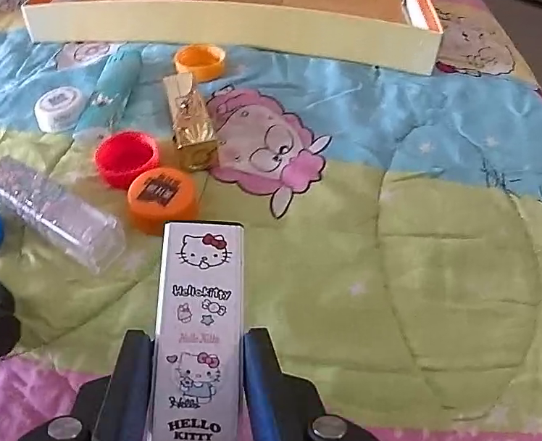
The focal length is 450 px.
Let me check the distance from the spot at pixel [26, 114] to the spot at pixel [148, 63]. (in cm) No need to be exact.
9 centimetres
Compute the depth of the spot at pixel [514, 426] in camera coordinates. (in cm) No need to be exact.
14 centimetres
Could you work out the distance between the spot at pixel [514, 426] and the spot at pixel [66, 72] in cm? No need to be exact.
31 centimetres
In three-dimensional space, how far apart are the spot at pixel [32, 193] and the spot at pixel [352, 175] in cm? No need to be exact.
15 centimetres
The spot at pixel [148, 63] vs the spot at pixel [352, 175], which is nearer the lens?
the spot at pixel [352, 175]
